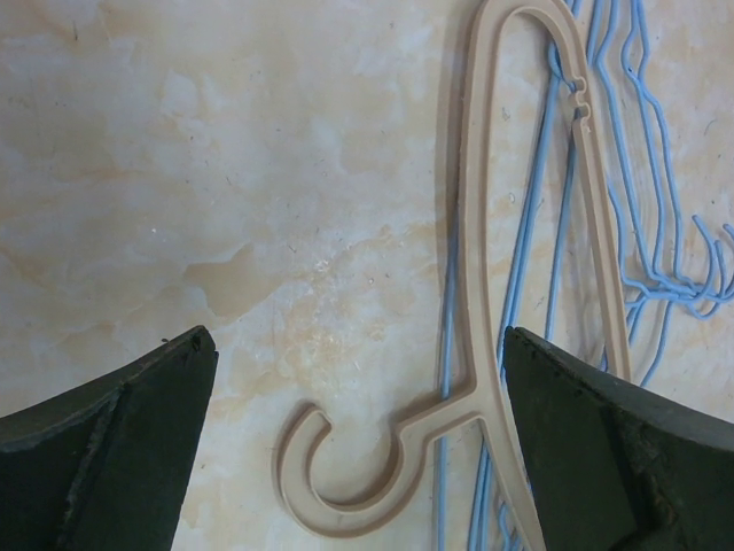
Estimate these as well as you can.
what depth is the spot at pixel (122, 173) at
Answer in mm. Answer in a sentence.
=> In this image, the depth of the spot at pixel (122, 173) is roughly 189mm.
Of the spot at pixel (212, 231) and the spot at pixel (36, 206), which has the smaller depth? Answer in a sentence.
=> Of the two, the spot at pixel (212, 231) and the spot at pixel (36, 206), the one nearest the camera is the spot at pixel (36, 206).
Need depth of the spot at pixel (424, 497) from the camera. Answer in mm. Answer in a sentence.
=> Judging by eye, the spot at pixel (424, 497) is 279mm from the camera.
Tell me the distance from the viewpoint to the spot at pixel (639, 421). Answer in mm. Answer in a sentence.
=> The image puts the spot at pixel (639, 421) at a depth of 80mm.
